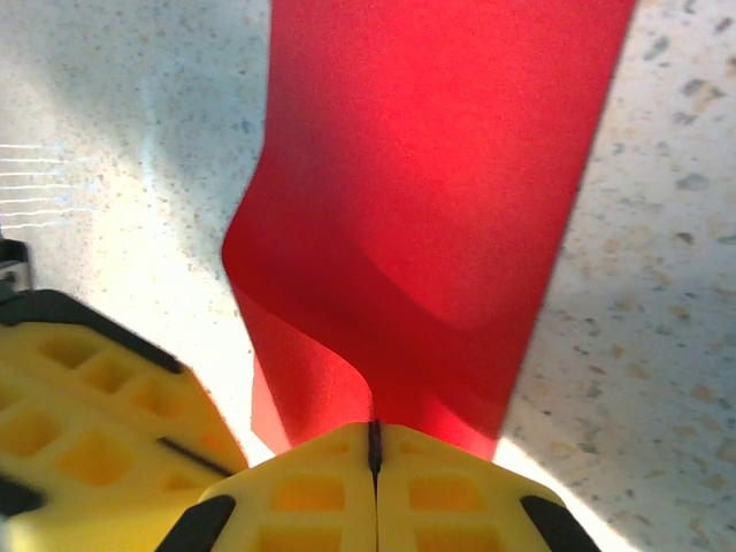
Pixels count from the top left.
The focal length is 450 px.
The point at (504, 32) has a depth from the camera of 81 mm.
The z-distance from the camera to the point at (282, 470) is 70 mm.
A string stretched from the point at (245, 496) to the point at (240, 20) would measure 133 mm.
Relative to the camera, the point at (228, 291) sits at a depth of 173 mm.
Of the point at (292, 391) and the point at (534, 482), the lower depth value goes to the point at (534, 482).
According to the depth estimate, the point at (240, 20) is 135 mm from the camera.
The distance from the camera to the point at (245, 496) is 63 mm.
